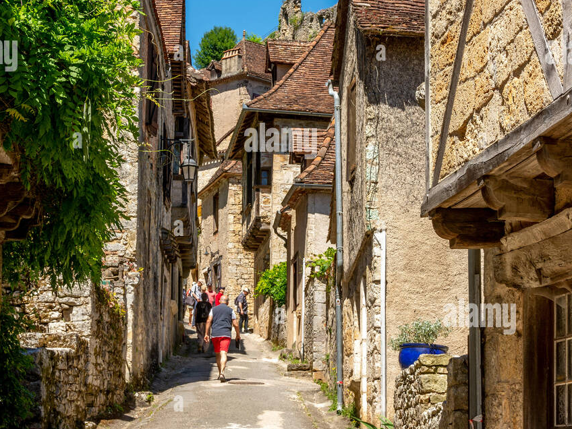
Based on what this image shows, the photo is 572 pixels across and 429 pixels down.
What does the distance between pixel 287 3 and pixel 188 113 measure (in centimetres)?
4702

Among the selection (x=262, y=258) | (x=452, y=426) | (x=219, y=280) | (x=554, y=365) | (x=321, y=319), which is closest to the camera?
(x=554, y=365)

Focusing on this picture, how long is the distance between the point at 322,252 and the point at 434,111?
1307 centimetres

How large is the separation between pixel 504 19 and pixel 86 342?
7.25 metres

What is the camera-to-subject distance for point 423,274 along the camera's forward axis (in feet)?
39.0

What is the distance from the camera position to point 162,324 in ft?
68.7

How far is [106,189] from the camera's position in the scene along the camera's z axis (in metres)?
7.02

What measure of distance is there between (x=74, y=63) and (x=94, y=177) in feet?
6.64

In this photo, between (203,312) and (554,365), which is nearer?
(554,365)

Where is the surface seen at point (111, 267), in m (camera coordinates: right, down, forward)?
(-2.69, 0.82, 14.50)

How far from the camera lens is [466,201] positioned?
6099mm

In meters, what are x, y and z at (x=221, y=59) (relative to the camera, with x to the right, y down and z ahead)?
(-3.58, -8.60, 51.77)

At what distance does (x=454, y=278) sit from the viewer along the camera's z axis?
39.1 feet

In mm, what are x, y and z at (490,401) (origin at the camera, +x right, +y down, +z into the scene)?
(1452, 1330, 6746)

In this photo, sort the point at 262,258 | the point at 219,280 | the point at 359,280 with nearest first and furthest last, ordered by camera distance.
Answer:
the point at 359,280, the point at 262,258, the point at 219,280

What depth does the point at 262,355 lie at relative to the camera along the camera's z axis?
23128 millimetres

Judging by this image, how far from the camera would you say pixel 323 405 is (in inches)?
552

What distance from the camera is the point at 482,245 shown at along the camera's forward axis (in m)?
6.56

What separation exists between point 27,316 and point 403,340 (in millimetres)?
4452

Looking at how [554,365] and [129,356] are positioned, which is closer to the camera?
[554,365]

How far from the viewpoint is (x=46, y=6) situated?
16.4 feet

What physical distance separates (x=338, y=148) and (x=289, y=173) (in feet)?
40.1
